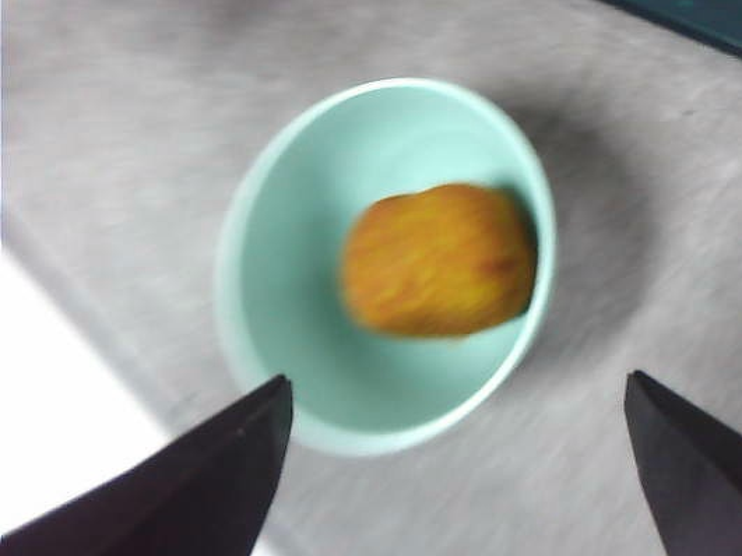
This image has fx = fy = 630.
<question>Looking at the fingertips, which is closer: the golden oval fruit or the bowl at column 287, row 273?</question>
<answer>The golden oval fruit.</answer>
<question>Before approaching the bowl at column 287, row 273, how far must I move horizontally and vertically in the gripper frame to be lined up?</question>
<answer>Left: 6.5 cm / down: 2.4 cm.</answer>
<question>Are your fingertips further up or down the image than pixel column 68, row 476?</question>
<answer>Up.</answer>
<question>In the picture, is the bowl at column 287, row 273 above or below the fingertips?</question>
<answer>Above.</answer>
